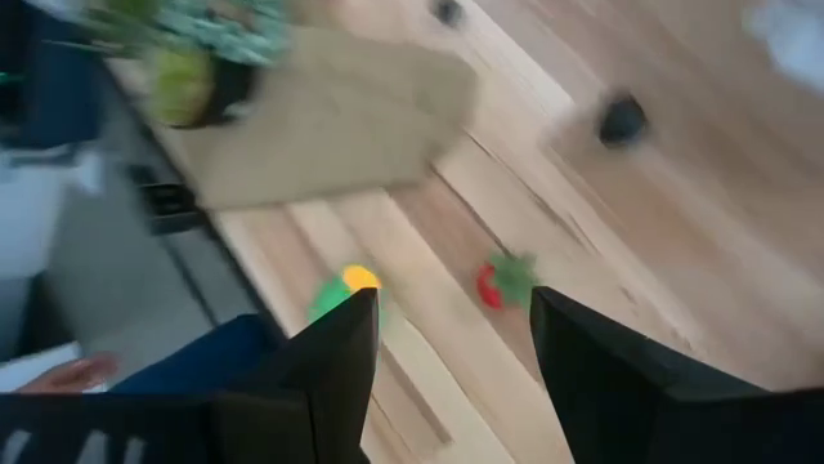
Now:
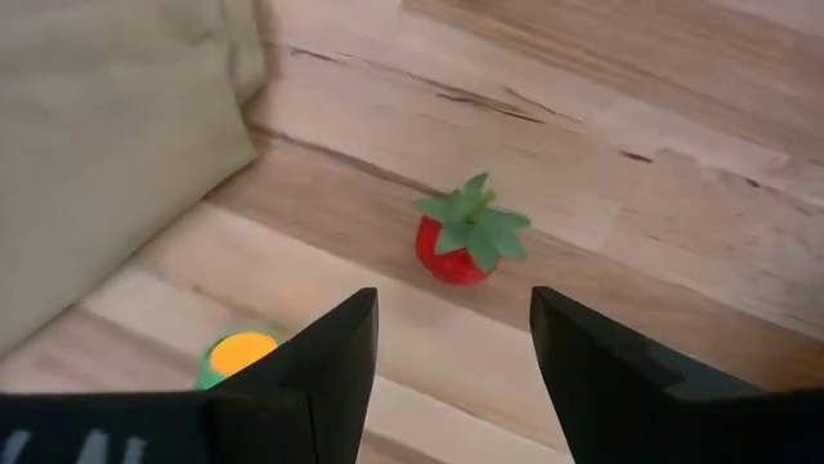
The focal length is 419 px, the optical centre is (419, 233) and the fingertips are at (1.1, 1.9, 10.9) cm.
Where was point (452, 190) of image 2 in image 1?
[515, 255]
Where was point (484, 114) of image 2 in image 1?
[554, 224]
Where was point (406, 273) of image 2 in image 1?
[466, 285]
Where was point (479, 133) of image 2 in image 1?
[545, 233]
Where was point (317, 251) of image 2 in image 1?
[426, 247]
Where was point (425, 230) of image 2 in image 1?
[485, 268]
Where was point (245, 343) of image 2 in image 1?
[361, 274]
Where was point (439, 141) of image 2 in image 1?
[522, 226]
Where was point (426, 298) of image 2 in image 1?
[471, 306]
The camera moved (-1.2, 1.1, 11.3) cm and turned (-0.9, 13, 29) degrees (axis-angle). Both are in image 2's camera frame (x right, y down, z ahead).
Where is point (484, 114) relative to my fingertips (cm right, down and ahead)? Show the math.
Match in image 1: (554, 224)
Lens distortion: small
With the camera's turn undone = (554, 224) rotated by (0.9, -13, -29) degrees = (437, 179)
Disparity in y = 179 - 114 = 65 px
Pixels from centre = 179 - 233 = -54 px
Depth = (focal length · move down - pixels from centre · move ahead) / disparity = (419 · 1.1 - (-54) · 11.3) / 65 = (460.9 - (-610.2)) / 65 = 1071.1 / 65 = 16.5 cm
Right of the camera = (x - centre x) · depth / focal length = (484 - 419) · 16.5 / 419 = 2.6 cm
Down from the camera = (y - centre y) · depth / focal length = (114 - 233) · 16.5 / 419 = -4.7 cm
Offset = (right, down, depth) - fingertips = (2.6, -4.7, 16.5) - (1.1, 1.9, 10.9) = (1.5, -6.6, 5.6) cm
Would the fingertips close on that exact spot? no
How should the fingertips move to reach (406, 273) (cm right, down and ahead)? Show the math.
Match in image 1: (466, 285)
Lens distortion: small, but the point shifts too little to triangulate reliably
Estimated depth ≈ 18.7 cm
Right of the camera = (x - centre x) · depth / focal length = (406 - 419) · 18.7 / 419 = -0.6 cm
Down from the camera = (y - centre y) · depth / focal length = (273 - 233) · 18.7 / 419 = 1.8 cm
Offset = (right, down, depth) - fingertips = (-0.6, 1.8, 18.7) - (1.1, 1.9, 10.9) = (-1.7, -0.1, 7.8) cm
Would the fingertips close on that exact spot? no
